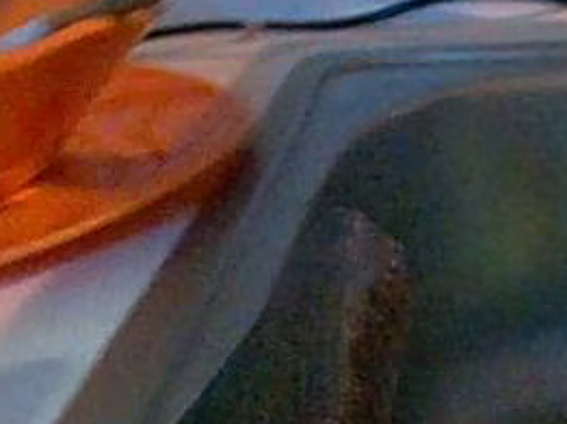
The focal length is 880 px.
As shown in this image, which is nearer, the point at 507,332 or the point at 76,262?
the point at 76,262

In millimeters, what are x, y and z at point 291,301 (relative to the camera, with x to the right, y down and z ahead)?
(1, 8, 81)

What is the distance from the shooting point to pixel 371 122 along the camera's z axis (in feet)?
1.220

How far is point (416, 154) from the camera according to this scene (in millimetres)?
383

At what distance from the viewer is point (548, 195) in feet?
1.337

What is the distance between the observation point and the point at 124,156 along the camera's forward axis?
0.334 meters

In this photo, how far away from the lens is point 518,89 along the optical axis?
397 millimetres

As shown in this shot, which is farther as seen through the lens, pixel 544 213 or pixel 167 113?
pixel 544 213

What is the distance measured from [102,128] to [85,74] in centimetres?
6.8

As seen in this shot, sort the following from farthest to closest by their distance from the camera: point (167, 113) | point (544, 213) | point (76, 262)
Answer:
point (544, 213) > point (167, 113) > point (76, 262)

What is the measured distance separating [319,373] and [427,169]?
320 mm

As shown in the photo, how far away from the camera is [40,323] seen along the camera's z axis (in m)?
0.244

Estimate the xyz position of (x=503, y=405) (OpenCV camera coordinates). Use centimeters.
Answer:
(10.7, 9.5, 41.7)

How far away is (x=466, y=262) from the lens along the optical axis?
40.2 cm

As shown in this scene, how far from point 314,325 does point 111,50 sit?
0.755 ft

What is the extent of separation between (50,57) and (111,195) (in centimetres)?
5.2

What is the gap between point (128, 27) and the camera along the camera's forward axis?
288 mm

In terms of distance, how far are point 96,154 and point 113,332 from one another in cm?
11.9

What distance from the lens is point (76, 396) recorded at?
20.8 cm

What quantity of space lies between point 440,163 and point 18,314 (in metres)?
0.203

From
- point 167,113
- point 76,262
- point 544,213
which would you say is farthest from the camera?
point 544,213

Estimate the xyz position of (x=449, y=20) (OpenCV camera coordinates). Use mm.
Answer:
(92, -107, 478)

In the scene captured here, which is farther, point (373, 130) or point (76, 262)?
point (373, 130)
